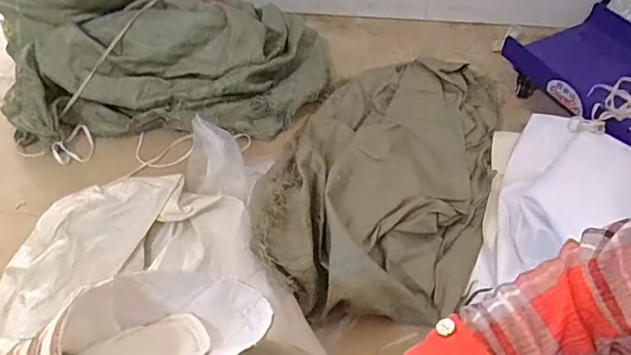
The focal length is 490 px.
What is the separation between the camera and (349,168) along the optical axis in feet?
3.115

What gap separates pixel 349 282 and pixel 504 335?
1.498 feet

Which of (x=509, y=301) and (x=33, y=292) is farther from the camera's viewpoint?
(x=33, y=292)

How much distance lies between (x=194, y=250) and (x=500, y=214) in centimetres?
56.8

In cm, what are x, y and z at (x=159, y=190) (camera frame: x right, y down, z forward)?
(-29.9, 2.5, 93.5)

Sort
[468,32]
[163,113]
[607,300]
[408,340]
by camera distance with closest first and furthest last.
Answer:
[607,300] < [408,340] < [163,113] < [468,32]

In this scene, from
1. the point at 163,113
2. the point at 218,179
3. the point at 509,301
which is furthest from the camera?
the point at 163,113

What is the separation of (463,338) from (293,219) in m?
0.561

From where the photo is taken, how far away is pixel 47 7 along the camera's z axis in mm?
1175

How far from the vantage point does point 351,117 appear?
3.609 ft

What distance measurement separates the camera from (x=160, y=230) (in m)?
0.901

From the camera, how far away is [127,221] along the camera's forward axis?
2.896ft

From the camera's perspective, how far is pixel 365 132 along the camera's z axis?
998 mm

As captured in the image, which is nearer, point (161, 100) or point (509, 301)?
point (509, 301)

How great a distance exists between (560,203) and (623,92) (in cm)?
44.8

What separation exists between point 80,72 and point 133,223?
16.81 inches

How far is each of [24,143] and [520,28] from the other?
128.7 centimetres

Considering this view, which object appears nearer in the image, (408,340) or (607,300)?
(607,300)

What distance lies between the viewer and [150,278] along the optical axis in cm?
52.0

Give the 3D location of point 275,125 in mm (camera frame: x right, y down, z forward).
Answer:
(-90, -118, 1104)

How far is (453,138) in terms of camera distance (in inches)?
41.00

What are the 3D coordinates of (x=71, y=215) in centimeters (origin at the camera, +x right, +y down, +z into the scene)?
(-43.2, 6.7, 86.2)

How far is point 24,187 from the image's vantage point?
104.7 cm
